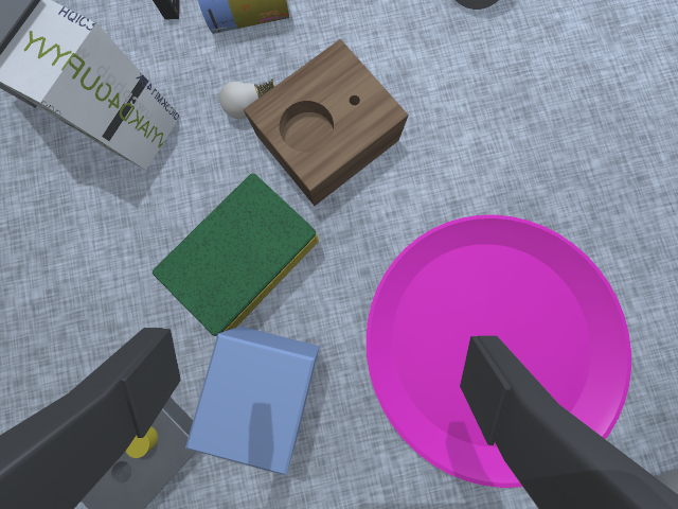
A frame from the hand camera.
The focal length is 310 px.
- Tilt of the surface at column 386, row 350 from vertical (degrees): 63 deg
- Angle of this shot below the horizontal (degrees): 83 deg
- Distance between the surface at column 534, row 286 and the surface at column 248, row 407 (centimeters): 20.1 centimeters
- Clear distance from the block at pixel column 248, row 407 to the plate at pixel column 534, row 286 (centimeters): 3.1 centimeters
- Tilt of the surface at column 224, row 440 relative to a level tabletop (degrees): 0 deg
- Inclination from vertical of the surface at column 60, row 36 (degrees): 90 deg
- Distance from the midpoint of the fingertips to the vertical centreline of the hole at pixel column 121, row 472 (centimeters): 15.8 centimeters
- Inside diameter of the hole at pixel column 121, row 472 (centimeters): 1.3 centimeters
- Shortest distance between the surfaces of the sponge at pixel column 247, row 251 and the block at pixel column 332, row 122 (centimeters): 1.5 centimeters
